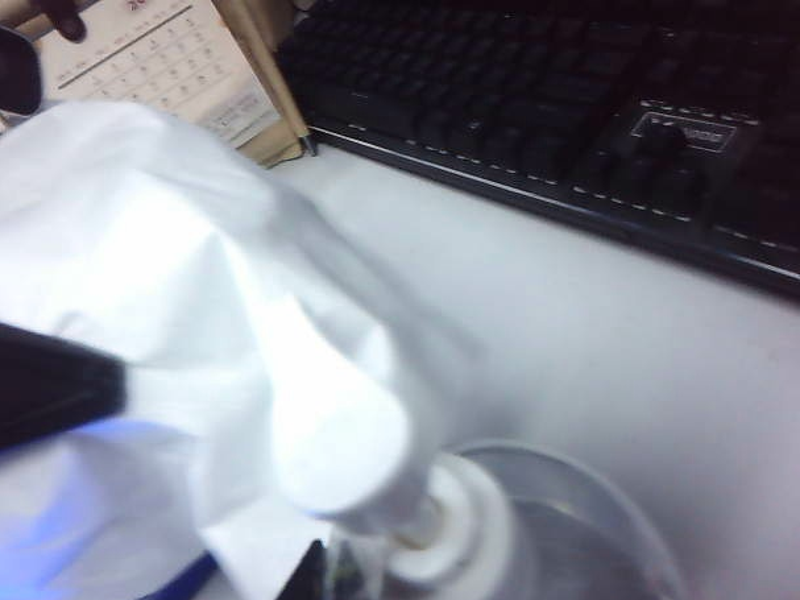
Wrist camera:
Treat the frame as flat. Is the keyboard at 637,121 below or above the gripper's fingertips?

The keyboard at 637,121 appears above the gripper's fingertips in the frame.

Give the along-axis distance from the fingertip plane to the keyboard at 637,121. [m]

The remaining forward travel before the fingers are even with the keyboard at 637,121 is 0.226 m.

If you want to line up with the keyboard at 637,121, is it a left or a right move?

With respect to the fingers, the keyboard at 637,121 is located on the right.

